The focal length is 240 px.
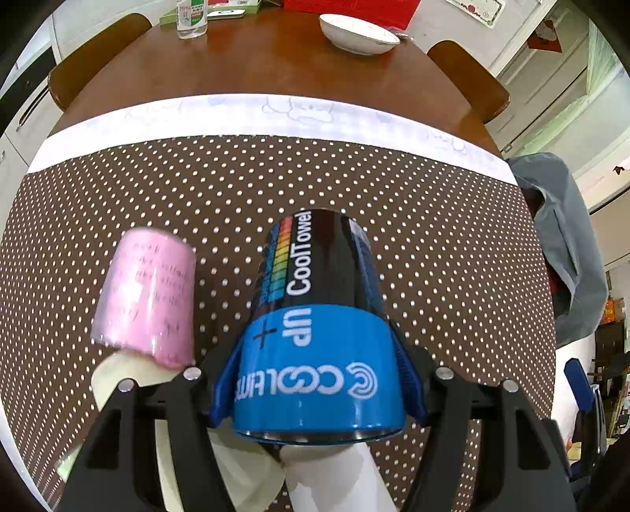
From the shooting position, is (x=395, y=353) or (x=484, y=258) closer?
(x=395, y=353)

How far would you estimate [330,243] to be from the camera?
4.28 inches

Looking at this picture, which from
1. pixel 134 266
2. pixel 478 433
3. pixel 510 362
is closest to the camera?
pixel 134 266

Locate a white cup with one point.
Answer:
(338, 476)

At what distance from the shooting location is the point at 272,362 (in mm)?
74

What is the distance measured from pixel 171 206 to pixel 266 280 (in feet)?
0.45

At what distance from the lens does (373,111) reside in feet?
0.91

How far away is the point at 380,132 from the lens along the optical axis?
262 millimetres

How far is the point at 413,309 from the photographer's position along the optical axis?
0.652 ft

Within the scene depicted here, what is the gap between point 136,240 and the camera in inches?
4.48

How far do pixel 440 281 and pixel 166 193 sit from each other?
0.27 metres

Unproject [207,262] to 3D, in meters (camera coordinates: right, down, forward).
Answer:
(-0.084, -0.001, 0.172)

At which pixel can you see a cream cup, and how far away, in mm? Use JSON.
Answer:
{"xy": [125, 364], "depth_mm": 83}

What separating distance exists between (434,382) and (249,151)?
0.761 feet

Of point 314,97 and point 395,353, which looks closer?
point 395,353

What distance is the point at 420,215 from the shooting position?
0.764ft

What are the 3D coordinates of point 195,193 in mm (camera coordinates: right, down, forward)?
(-105, -61, 186)

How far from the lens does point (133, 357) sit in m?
0.09

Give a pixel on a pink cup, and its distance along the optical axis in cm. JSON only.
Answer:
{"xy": [149, 299], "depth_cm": 10.5}

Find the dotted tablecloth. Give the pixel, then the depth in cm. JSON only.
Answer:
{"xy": [433, 244], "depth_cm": 22.5}

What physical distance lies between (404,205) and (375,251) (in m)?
0.07
